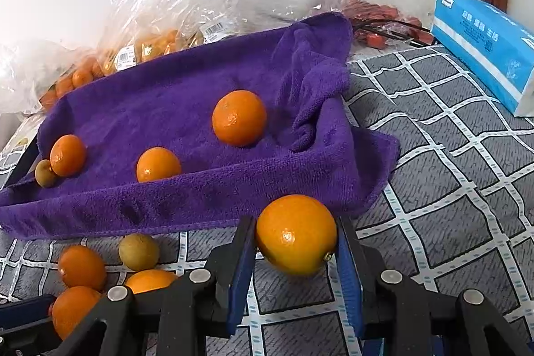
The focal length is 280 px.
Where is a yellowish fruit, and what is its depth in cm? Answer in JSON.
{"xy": [138, 250], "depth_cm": 13.0}
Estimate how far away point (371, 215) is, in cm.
14.8
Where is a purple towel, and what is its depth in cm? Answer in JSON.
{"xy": [161, 102], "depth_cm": 27.0}
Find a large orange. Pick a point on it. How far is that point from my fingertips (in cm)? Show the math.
Where the fingertips would meet: at (298, 230), depth ≈ 12.9 cm
Large orange: at (296, 232), depth ≈ 10.0 cm
Forward = object depth - fingertip depth = 10.0 - 12.9 = -2.9 cm
Right of the fingertips ≈ -0.1 cm
Down from the fingertips ≈ -0.8 cm
Total distance = √(forward² + right² + down²) = √((-2.9)² + (-0.1)² + (-0.8)²) = 3.0 cm
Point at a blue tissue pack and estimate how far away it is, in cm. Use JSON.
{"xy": [524, 71], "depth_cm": 15.4}
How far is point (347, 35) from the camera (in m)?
0.29
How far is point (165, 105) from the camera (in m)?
0.26
